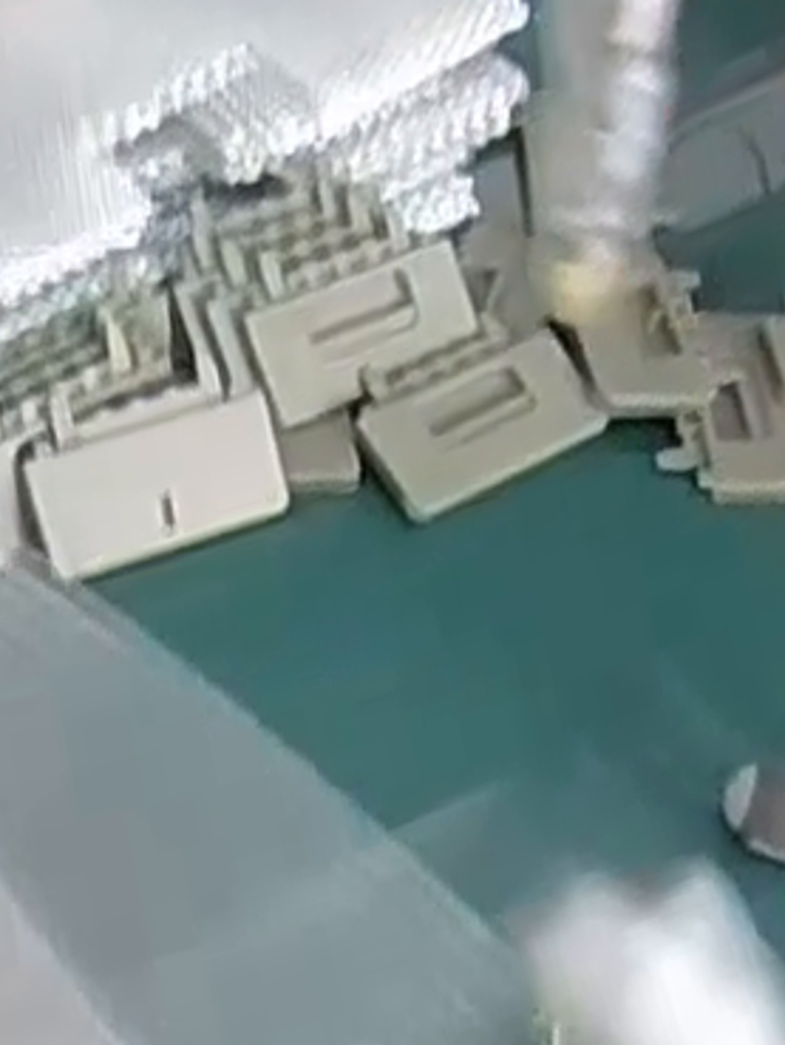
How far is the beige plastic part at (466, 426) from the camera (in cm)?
66.8
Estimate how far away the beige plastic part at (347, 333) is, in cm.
67.3
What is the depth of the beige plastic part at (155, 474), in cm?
63.9
